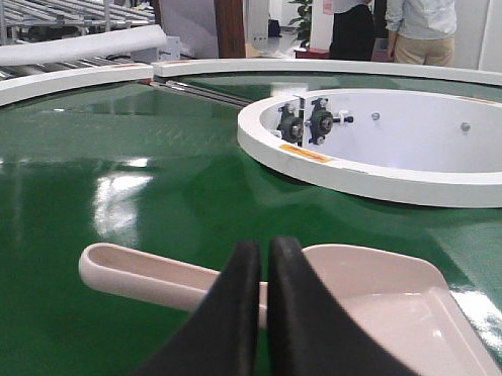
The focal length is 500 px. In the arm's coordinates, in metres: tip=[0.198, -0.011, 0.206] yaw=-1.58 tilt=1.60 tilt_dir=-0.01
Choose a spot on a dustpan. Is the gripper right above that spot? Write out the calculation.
Dustpan: pixel (399, 310)
Spot straight below the gripper: (262, 271)
Offset right in the picture ≈ 0.119 m
Offset up in the picture ≈ 0.233 m (as if seen from straight overhead; perspective puts the point's pixel below the landing spot)
Picture right, in the arm's axes = (cos(yaw), sin(yaw)) = (cos(-1.58), sin(-1.58)) = (-0.009, -1.000)
Picture up, in the arm's axes = (-sin(yaw), cos(yaw)) = (1.000, -0.009)
Move = offset right · picture right + offset up · picture up = 0.119 · (-0.009, -1.000) + 0.233 · (1.000, -0.009) = (0.232, -0.121) m
Target = tip + move = (0.198, -0.011) + (0.232, -0.121) = (0.430, -0.132) m
Length of the move = √(0.232² + (-0.121)²) = 0.262 m
Lined up (within 0.02 m)? 0.262 ≥ 0.02, so no
